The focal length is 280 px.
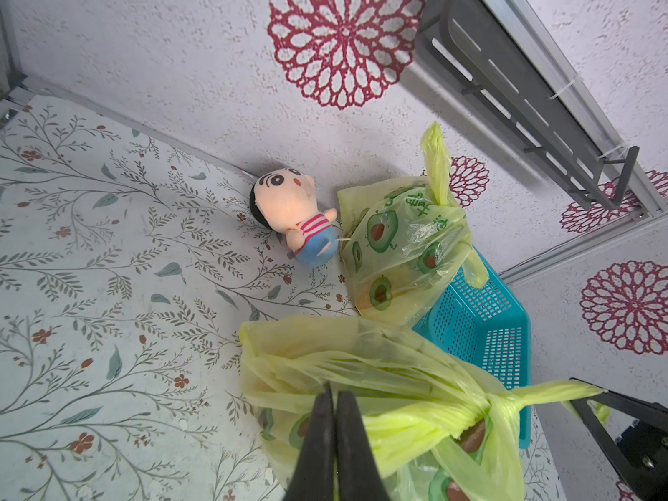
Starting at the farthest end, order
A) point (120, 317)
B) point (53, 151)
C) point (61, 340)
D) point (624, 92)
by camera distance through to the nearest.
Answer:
1. point (624, 92)
2. point (53, 151)
3. point (120, 317)
4. point (61, 340)

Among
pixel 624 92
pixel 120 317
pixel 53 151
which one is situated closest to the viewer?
pixel 120 317

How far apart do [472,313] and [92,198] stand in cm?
78.6

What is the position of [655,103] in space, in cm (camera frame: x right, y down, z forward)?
(54.6, -23.2, 45.7)

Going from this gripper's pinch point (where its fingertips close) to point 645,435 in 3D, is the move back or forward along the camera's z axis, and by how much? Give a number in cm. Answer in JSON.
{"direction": "forward", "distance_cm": 12.7}

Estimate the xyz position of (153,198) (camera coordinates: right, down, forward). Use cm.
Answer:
(-26.0, -7.1, 41.3)

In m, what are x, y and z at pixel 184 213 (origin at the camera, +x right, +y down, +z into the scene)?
(-0.223, -0.053, 0.428)

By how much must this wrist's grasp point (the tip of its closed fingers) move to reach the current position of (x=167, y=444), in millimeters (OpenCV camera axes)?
(-177, 141, 204)

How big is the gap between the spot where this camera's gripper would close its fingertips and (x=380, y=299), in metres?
0.362

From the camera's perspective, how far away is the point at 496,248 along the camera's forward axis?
0.830m

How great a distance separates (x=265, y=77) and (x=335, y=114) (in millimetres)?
113

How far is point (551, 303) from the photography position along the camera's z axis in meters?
0.788

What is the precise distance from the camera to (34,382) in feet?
0.886

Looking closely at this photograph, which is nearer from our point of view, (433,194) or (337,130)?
(433,194)

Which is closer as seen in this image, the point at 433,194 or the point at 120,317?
the point at 120,317

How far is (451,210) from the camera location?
1.246 feet

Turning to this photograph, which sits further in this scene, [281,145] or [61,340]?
[281,145]

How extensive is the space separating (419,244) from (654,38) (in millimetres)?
430

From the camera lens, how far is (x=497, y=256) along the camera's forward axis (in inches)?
34.41

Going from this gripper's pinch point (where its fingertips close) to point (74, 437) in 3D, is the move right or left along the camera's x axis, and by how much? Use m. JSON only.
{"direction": "left", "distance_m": 0.244}

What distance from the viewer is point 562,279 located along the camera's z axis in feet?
2.547

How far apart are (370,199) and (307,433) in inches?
17.69

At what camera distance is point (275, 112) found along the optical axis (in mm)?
431

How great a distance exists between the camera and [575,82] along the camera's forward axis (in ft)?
1.283

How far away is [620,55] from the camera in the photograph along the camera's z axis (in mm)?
395

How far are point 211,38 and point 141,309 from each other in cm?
31.9

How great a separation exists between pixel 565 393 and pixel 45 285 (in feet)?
1.701
